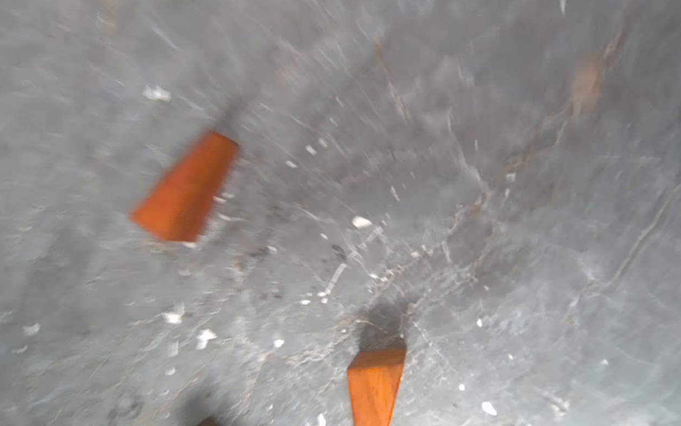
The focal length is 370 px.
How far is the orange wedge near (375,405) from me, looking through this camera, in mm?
156 millimeters.
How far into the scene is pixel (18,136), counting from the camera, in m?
0.259 meters.
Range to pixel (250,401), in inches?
7.9 inches.
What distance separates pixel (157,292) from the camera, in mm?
222 millimeters.
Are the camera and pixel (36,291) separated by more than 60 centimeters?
No.
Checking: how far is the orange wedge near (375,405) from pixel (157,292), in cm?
14.8 centimeters.
